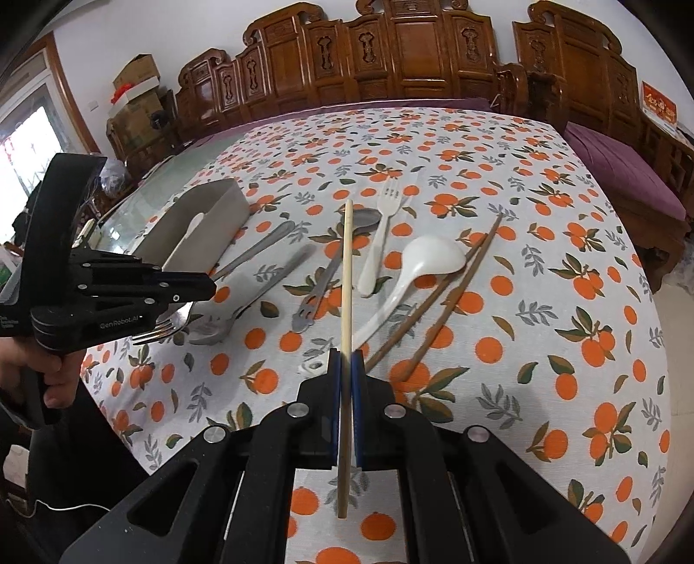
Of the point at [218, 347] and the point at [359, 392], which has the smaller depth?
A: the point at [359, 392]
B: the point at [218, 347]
A: the point at [359, 392]
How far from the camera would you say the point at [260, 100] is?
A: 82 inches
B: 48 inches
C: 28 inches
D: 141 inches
B: 48 inches
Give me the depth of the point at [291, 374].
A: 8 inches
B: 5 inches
A: 8 inches
